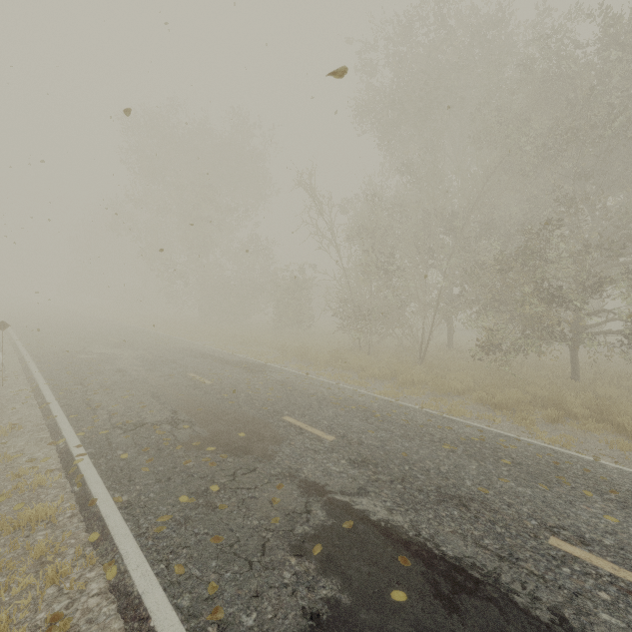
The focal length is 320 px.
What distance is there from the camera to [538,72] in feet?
38.2

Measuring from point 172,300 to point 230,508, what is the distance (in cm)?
3173

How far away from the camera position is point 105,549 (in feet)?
11.8

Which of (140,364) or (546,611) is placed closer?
(546,611)

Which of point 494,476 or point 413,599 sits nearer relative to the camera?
point 413,599

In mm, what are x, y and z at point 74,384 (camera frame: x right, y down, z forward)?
(-6975, 1995, 9235)

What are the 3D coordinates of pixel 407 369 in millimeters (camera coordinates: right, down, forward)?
(3541, 2090, 12332)

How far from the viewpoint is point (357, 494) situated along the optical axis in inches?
180

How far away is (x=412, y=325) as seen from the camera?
14.7 meters

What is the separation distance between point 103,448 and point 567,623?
6.67 metres

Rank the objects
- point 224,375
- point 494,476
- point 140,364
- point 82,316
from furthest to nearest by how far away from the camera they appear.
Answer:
point 82,316, point 140,364, point 224,375, point 494,476

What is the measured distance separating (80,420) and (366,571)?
6601mm

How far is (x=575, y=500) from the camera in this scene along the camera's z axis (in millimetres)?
4693

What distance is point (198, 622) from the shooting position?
2.80 metres

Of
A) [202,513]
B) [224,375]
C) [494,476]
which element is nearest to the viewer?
[202,513]

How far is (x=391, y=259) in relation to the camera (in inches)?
616

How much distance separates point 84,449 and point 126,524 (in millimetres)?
2498

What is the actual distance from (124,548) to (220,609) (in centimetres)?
144

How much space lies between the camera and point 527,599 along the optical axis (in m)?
3.05

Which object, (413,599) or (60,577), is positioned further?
(60,577)

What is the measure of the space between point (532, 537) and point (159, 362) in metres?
12.0

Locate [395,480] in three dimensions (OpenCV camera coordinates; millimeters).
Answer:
(1235, 2554, 4954)
